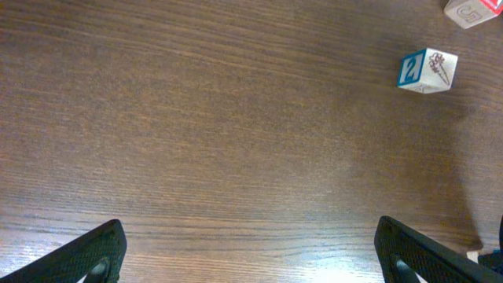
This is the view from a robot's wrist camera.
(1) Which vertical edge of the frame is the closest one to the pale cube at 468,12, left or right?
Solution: right
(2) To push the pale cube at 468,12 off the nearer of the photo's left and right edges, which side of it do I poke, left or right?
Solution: left
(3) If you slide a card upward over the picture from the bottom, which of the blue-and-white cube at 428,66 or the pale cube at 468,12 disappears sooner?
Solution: the blue-and-white cube
